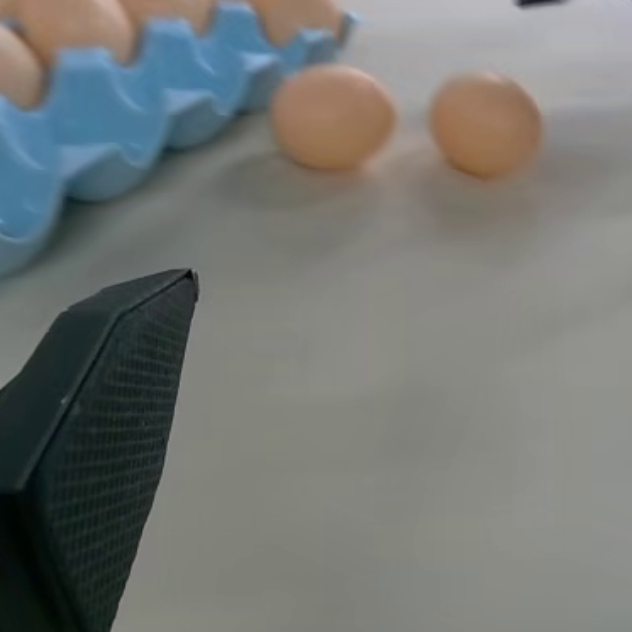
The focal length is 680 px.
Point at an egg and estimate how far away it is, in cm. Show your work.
Pixel: (334, 114)
Edge pixels: (271, 117), (395, 117)
Size in pixels = 395 − 271 = 124 px
True size ≈ 4.9 cm
Distance from the camera = focal length × true size / size in pixels = 680 × 4.9 / 124 = 26.9 cm
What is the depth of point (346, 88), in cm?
26.2
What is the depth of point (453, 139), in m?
0.272
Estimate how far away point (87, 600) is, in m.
0.065
